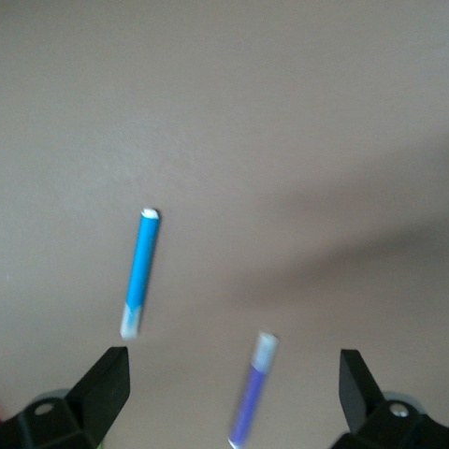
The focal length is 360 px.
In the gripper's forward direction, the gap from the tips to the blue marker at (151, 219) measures 19 cm.
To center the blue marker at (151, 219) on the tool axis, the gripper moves 9 cm to the left and 4 cm up.
